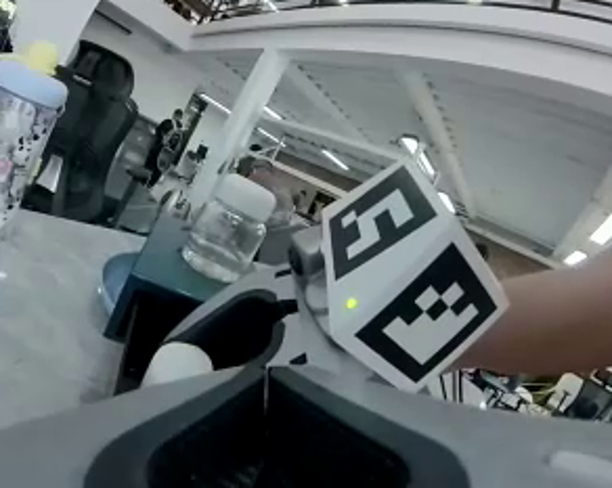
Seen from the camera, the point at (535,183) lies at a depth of 362 cm.
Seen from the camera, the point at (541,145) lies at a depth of 290 cm.
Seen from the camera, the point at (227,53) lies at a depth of 396 cm.
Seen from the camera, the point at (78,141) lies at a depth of 110 cm.
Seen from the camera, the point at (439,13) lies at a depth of 209 cm.
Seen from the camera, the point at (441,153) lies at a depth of 415 cm.
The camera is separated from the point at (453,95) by 302 cm.
